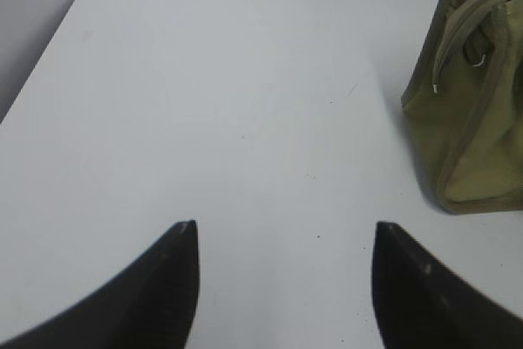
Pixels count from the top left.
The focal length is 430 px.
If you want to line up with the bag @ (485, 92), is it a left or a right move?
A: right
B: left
A: right

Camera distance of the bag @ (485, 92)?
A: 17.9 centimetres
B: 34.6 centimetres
B: 34.6 centimetres

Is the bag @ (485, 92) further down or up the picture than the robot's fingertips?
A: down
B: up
B: up

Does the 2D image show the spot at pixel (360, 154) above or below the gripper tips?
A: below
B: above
B: above

